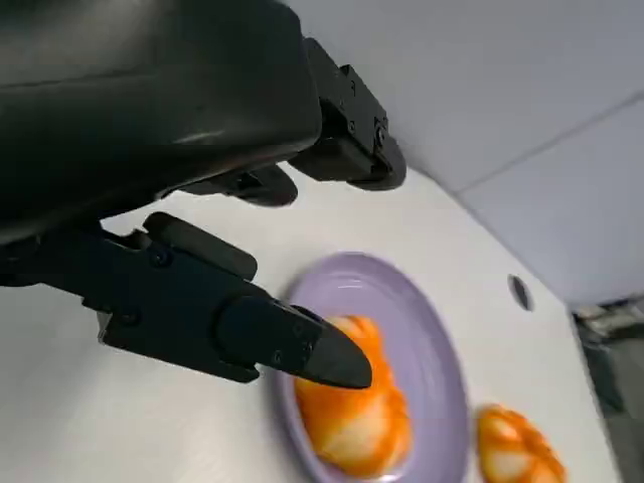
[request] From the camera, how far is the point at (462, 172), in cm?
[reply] 55.2
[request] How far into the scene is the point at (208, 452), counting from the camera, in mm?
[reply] 213
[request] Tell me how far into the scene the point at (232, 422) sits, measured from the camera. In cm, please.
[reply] 22.9
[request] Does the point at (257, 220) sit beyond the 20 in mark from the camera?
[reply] no
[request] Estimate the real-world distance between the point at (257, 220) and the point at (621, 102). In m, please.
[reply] 0.426
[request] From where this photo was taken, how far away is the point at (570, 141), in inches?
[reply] 19.0
